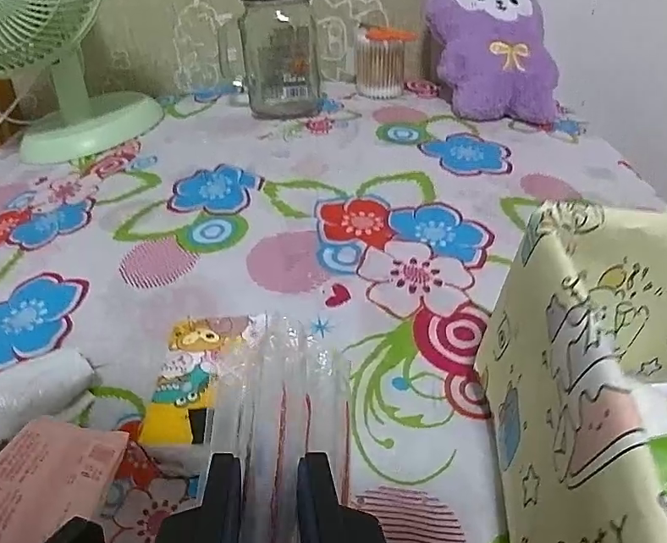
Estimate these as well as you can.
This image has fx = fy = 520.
Q: Of the spot at (35, 18) and the spot at (178, 3), which sits deeper in the scene?
A: the spot at (178, 3)
Q: Any idea how far the spot at (178, 3) is from the spot at (278, 166)? Answer in meters.
A: approximately 0.313 metres
Q: the depth at the spot at (662, 517)? Answer in meters.
A: approximately 0.081 metres
